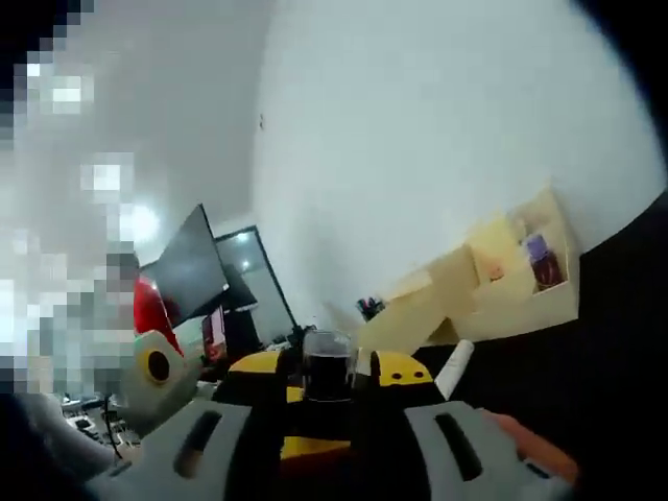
Query: What's the spatial distance between the spot at pixel (198, 132) and the white tube at pixel (455, 367)?
Result: 196.2 cm
Query: From where this photo was taken, how far away is the spot at pixel (508, 293)?
Result: 26.3 cm
Query: What's the distance to the white tube at pixel (455, 367) from the camera position?
Result: 21.9 cm
Query: depth of the spot at pixel (198, 132) relative to the spot at pixel (354, 300), how much more
Result: 25.7 cm
Query: What is the depth value of the spot at pixel (255, 234)?
Result: 278.2 cm
Query: How far does the spot at pixel (198, 260) lie from the point of view of this shot?
Result: 75.1 cm
Query: From the camera's point of view, is the spot at pixel (238, 217) or the spot at pixel (329, 97) farther away?
Result: the spot at pixel (238, 217)
